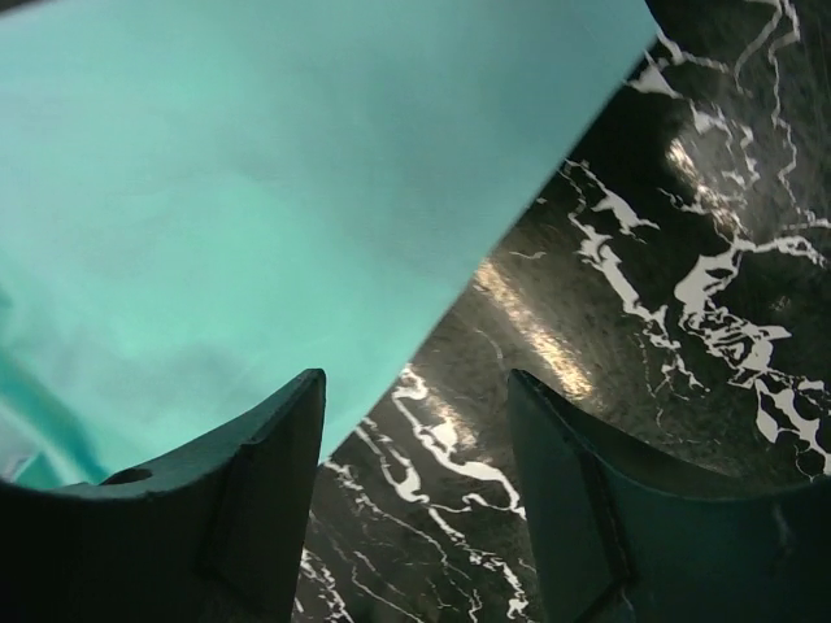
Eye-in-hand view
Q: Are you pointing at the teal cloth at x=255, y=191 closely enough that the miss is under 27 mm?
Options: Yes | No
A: No
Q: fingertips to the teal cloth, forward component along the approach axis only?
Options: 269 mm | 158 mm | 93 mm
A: 93 mm
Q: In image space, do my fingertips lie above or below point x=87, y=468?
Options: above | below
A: above
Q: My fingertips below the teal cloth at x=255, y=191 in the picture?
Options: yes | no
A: yes
